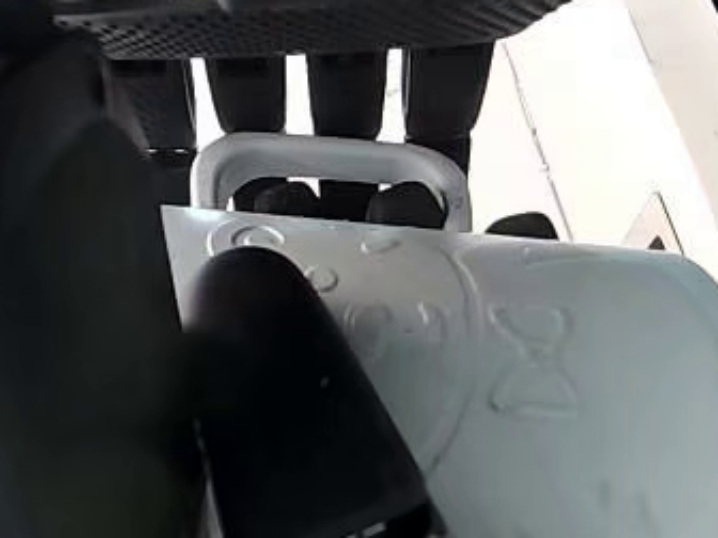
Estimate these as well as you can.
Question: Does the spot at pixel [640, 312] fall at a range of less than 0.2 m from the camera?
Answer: yep

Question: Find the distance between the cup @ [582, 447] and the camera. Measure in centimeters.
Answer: 9.1

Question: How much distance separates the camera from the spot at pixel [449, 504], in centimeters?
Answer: 9.0

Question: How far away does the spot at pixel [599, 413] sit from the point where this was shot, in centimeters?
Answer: 9.1

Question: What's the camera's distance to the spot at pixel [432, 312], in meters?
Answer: 0.099

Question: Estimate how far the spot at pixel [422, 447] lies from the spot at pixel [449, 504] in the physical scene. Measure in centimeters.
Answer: 0.8

